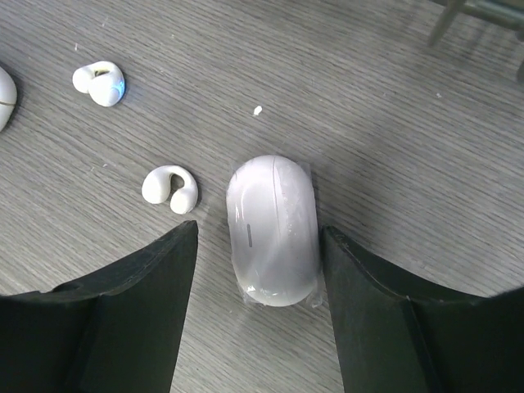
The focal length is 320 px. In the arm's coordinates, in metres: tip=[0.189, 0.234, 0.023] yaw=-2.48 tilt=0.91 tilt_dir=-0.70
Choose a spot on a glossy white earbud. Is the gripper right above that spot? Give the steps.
Glossy white earbud: at (155, 187)
Going straight down, the gripper lands at: (257, 234)
Error right in the image ≈ -0.050 m
Error up in the image ≈ 0.022 m
Image right, in the arm's axes = (cos(yaw), sin(yaw)) = (cos(-2.48), sin(-2.48)) = (-0.789, -0.614)
Image up, in the arm's axes = (-sin(yaw), cos(yaw)) = (0.614, -0.789)
Move = error right × image right + error up × image up = -0.050 × (-0.789, -0.614) + 0.022 × (0.614, -0.789) = (0.053, 0.013) m
New position = tip + move = (0.189, 0.234) + (0.053, 0.013) = (0.242, 0.247) m
Length of the move = √(0.053² + 0.013²) = 0.055 m
Lined up (within 0.02 m)? 0.055 ≥ 0.02, so no
